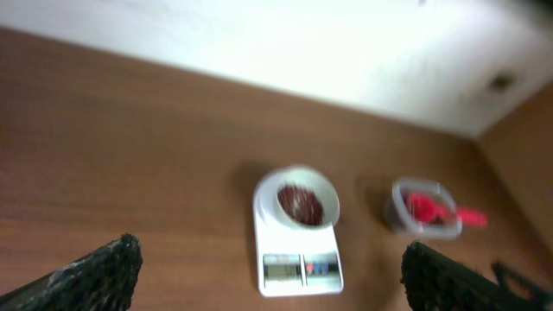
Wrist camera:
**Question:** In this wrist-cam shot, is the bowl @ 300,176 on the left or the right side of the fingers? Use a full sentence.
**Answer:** The lateral correction needed for the bowl @ 300,176 is to the right.

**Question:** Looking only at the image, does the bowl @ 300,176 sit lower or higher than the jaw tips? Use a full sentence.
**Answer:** The bowl @ 300,176 is higher in the image.

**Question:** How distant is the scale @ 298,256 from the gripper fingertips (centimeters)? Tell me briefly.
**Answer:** Straight-line range from the fingertips to the scale @ 298,256: 41.0 cm.

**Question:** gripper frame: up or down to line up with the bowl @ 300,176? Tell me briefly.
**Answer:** Move the gripper down.

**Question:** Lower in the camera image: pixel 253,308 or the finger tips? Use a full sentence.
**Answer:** In the camera image, pixel 253,308 appears lower than the finger tips.

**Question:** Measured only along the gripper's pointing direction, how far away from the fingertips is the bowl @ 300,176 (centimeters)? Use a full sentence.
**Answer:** In the pointing direction, the distance still to close between the jaws and the bowl @ 300,176 is 38.8 cm.

